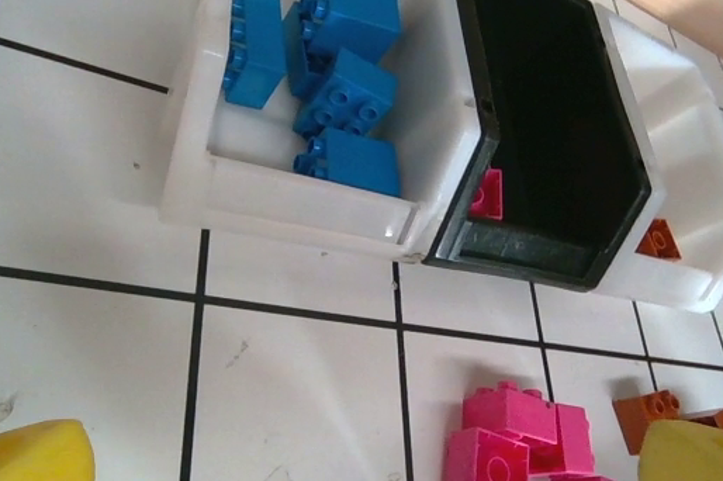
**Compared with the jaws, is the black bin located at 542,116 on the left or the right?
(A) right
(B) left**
(A)

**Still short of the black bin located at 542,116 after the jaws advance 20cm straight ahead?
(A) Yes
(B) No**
(A)

